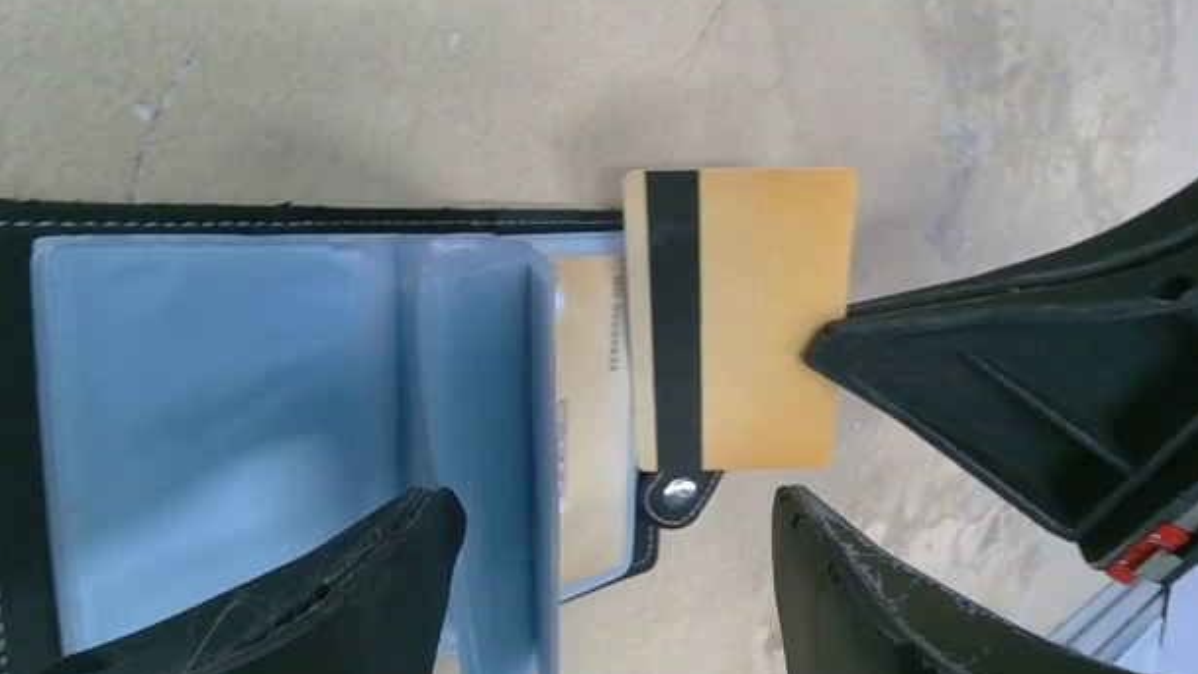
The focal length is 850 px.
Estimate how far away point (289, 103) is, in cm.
16.0
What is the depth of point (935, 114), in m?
0.32
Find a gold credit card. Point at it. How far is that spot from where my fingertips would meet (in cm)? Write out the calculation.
Where the fingertips would meet: pixel (610, 507), depth ≈ 14.8 cm
Gold credit card: pixel (737, 232), depth ≈ 19.5 cm
Forward = object depth − fingertip depth = 19.5 − 14.8 = 4.7 cm
Right of the fingertips ≈ 2.7 cm
Down from the fingertips ≈ -5.5 cm
Straight-line distance = √(forward² + right² + down²) = √(4.7² + 2.7² + (-5.5)²) = 7.7 cm
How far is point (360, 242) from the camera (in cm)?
16.8
